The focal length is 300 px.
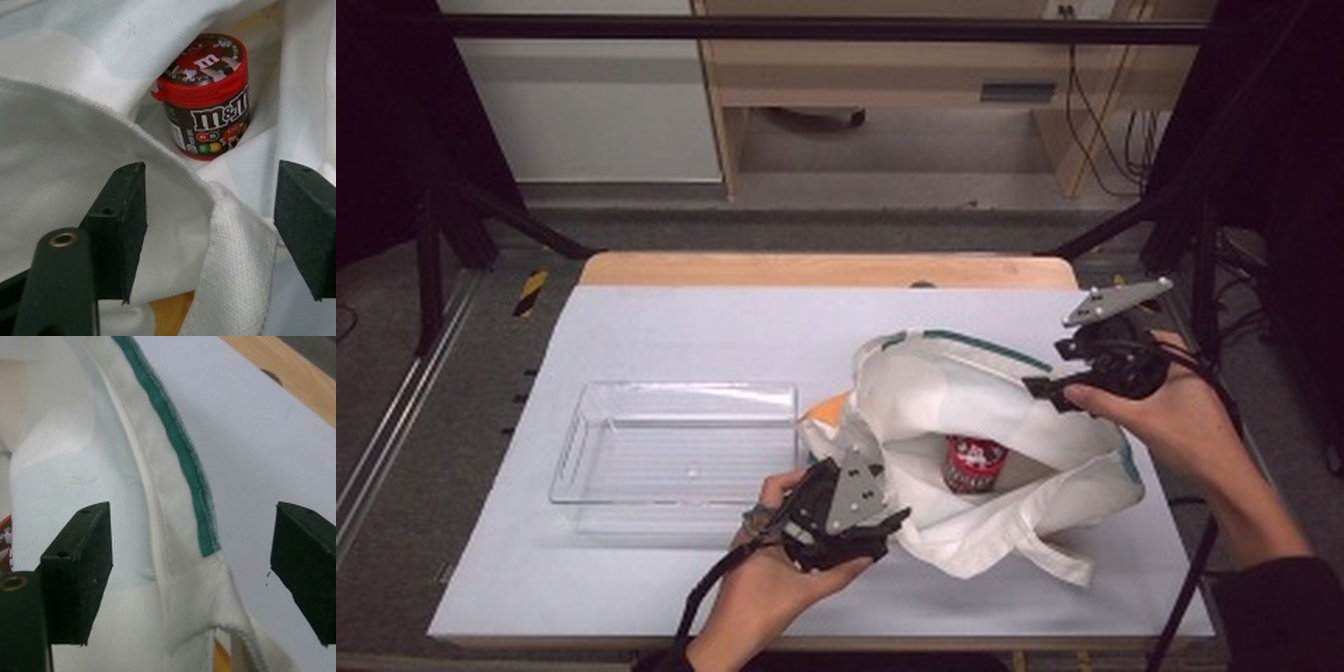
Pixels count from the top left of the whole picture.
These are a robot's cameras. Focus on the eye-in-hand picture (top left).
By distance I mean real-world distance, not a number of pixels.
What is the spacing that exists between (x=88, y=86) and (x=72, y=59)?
0.90 inches

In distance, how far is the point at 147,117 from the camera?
0.29 meters

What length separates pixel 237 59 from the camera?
193mm

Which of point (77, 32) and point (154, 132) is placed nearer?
point (77, 32)

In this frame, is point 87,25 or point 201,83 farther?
point 87,25

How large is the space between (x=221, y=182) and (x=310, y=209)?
12.3 cm

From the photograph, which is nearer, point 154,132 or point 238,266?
point 238,266

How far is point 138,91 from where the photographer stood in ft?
0.63

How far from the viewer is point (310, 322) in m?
0.16

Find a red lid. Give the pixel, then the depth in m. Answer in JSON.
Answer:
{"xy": [206, 98], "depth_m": 0.191}

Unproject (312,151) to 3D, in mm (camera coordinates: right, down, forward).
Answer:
(87, -10, 179)

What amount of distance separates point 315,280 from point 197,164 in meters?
0.17

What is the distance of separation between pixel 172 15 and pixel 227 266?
0.17m

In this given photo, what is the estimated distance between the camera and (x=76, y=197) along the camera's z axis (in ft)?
0.36

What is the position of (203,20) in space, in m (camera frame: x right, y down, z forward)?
(0.022, -0.089, 0.182)

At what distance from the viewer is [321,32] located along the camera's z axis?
0.20 meters

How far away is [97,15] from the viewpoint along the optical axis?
0.21 metres

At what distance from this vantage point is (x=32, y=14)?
0.19m
